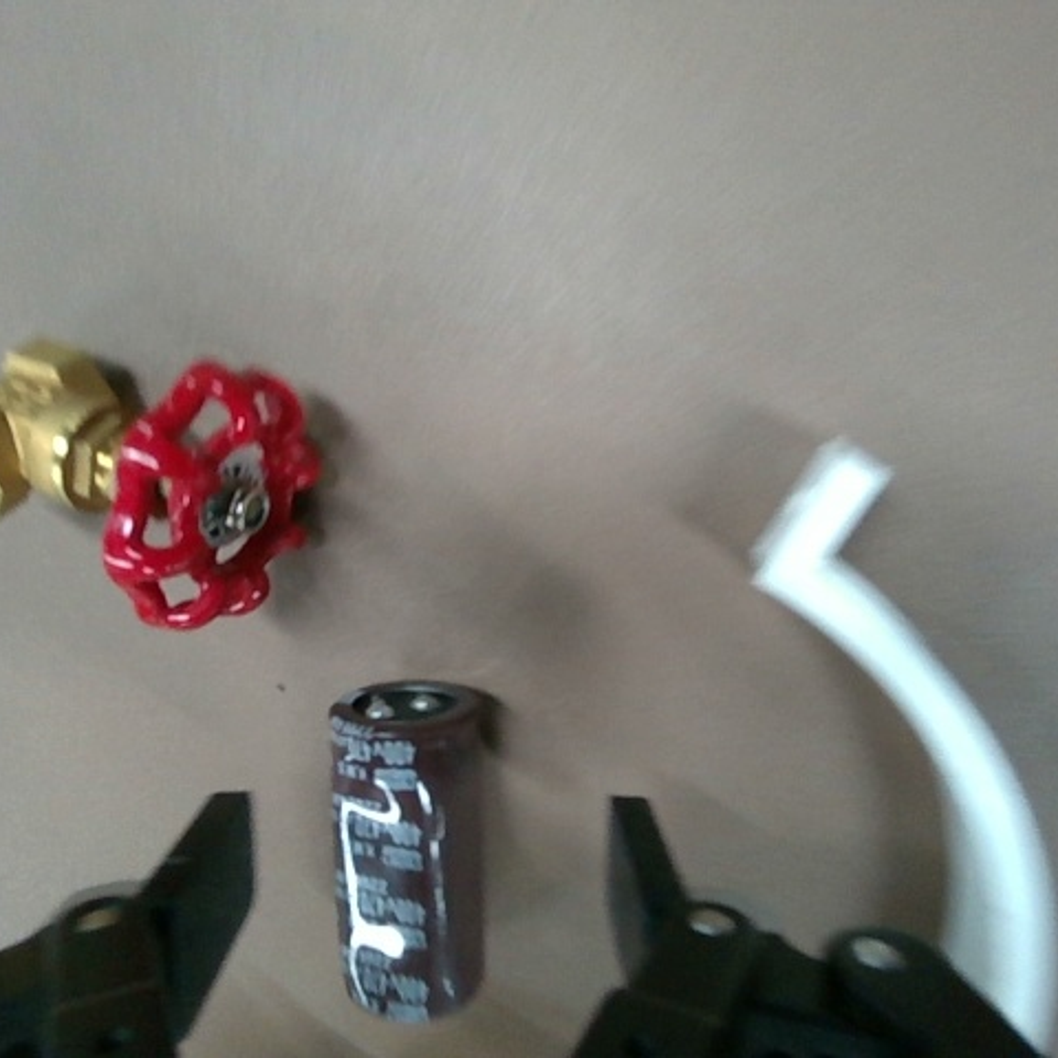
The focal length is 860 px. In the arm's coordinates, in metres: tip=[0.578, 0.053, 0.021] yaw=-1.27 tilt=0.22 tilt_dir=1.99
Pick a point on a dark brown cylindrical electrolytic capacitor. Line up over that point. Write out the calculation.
Dark brown cylindrical electrolytic capacitor: at (406, 856)
Going straight down, the gripper lands at: (427, 861)
Offset right in the image ≈ -0.004 m
Offset up in the image ≈ 0.002 m
Image right, in the arm's axes = (cos(yaw), sin(yaw)) = (cos(-1.27), sin(-1.27)) = (0.296, -0.955)
Image up, in the arm's axes = (-sin(yaw), cos(yaw)) = (0.955, 0.296)
Move = offset right × image right + offset up × image up = -0.004 × (0.296, -0.955) + 0.002 × (0.955, 0.296) = (0.001, 0.004) m
Goal = tip + move = (0.578, 0.053) + (0.001, 0.004) = (0.579, 0.057) m
Length of the move = √(0.001² + 0.004²) = 0.004 m
Lined up to begin with (within 0.02 m)? 0.004 < 0.02, so yes
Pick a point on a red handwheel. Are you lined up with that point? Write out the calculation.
Red handwheel: at (206, 497)
Going straight down, the gripper lands at: (427, 861)
Offset right in the image ≈ -0.032 m
Offset up in the image ≈ 0.072 m
Image right, in the arm's axes = (cos(yaw), sin(yaw)) = (cos(-1.27), sin(-1.27)) = (0.296, -0.955)
Image up, in the arm's axes = (-sin(yaw), cos(yaw)) = (0.955, 0.296)
Move = offset right × image right + offset up × image up = -0.032 × (0.296, -0.955) + 0.072 × (0.955, 0.296) = (0.059, 0.052) m
Goal = tip + move = (0.578, 0.053) + (0.059, 0.052) = (0.637, 0.105) m
Length of the move = √(0.059² + 0.052²) = 0.079 m
Lined up (within 0.02 m)? 0.079 ≥ 0.02, so no
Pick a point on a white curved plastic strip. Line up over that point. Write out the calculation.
White curved plastic strip: at (959, 761)
Going straight down, the gripper lands at: (427, 861)
Offset right in the image ≈ 0.093 m
Offset up in the image ≈ 0.027 m
Image right, in the arm's axes = (cos(yaw), sin(yaw)) = (cos(-1.27), sin(-1.27)) = (0.296, -0.955)
Image up, in the arm's axes = (-sin(yaw), cos(yaw)) = (0.955, 0.296)
Move = offset right × image right + offset up × image up = 0.093 × (0.296, -0.955) + 0.027 × (0.955, 0.296) = (0.053, -0.081) m
Goal = tip + move = (0.578, 0.053) + (0.053, -0.081) = (0.631, -0.028) m
Length of the move = √(0.053² + (-0.081)²) = 0.097 m
Lined up to begin with (within 0.02 m)? 0.097 ≥ 0.02, so no
